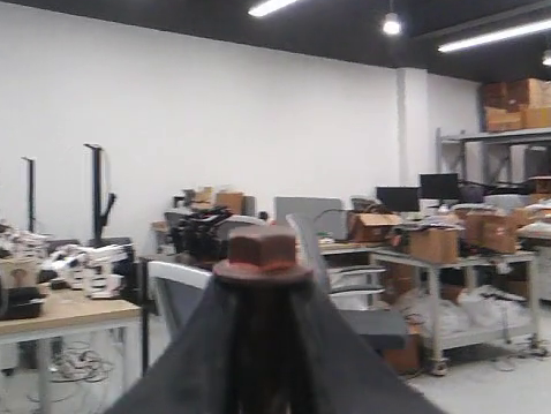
### How far do you reckon the point at (391, 344) is from the point at (17, 388)? Answer in meters.
2.15 metres

### Would the point at (231, 379) be farther from the viewpoint than the point at (391, 344)? Answer yes or no.
No

### Does the point at (135, 360) lie beyond 4 metres of the camera? Answer yes or no.
No

### In this photo, does the point at (51, 211) lie less than 10 metres from the point the shot was taken from? Answer yes or no.
Yes

### does the point at (542, 352) sit further than 2 metres away from the lens
Answer yes or no.
Yes

